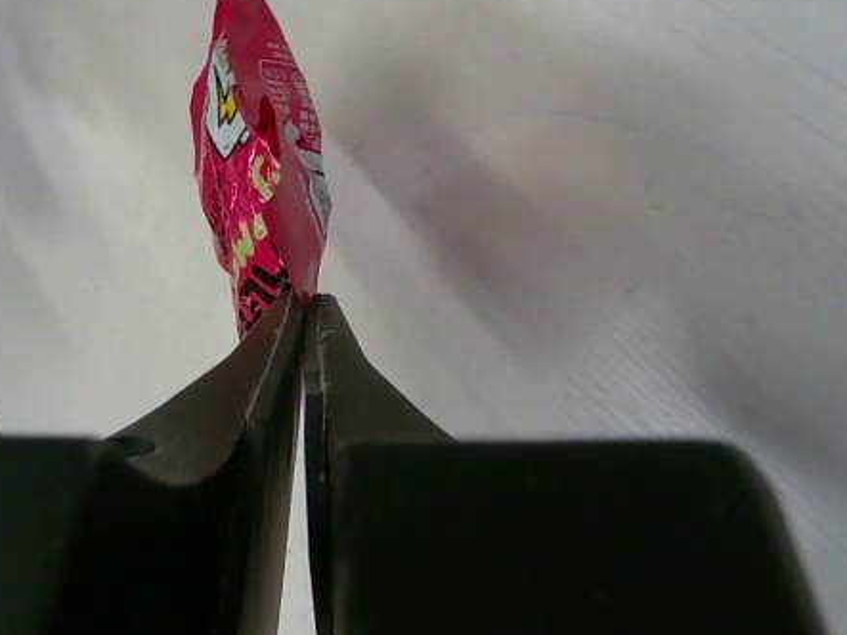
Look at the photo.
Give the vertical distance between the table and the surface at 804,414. 0.0 inches
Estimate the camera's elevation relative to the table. 8.2 inches
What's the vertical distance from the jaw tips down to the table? 3.9 inches
